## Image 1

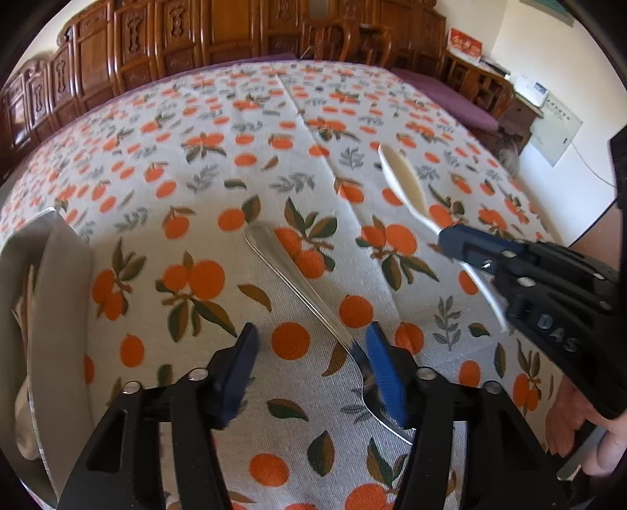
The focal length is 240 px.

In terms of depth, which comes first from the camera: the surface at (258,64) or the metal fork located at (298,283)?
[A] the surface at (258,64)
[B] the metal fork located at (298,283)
B
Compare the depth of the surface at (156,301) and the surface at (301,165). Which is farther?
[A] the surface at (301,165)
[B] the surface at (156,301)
A
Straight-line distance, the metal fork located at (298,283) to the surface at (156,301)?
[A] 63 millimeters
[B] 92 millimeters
B
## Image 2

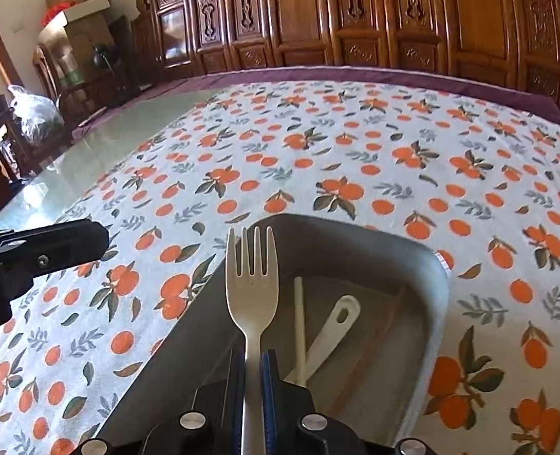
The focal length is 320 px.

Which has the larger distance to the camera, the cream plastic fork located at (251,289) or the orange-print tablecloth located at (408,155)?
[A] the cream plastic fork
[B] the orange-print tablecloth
B
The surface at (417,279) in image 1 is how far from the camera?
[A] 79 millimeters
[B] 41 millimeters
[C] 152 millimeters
C
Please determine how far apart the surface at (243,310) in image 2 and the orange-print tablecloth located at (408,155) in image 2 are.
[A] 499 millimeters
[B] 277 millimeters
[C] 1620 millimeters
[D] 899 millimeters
B
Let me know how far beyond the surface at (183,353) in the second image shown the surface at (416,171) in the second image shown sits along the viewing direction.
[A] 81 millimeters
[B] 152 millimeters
B
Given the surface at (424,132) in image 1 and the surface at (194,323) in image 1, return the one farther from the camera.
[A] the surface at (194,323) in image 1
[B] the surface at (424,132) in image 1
B
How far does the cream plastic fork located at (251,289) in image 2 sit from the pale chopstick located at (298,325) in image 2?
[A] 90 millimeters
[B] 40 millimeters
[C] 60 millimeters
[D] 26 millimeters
C
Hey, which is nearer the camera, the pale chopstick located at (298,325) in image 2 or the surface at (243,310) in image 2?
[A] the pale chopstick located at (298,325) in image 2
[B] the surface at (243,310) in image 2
B
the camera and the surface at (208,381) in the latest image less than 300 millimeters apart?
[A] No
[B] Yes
B
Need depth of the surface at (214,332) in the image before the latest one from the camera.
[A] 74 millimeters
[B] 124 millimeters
B
